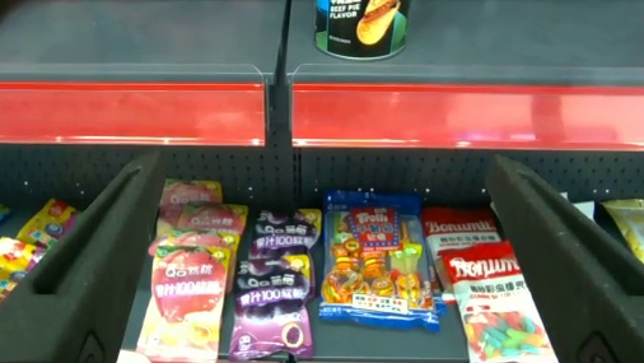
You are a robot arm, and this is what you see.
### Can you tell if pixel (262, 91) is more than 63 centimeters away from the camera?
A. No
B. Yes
A

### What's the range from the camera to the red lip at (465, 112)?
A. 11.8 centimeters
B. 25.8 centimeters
B

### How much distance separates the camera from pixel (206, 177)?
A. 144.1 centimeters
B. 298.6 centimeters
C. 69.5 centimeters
C

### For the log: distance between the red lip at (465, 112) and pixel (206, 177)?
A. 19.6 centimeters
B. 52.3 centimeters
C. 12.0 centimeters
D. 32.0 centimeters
B

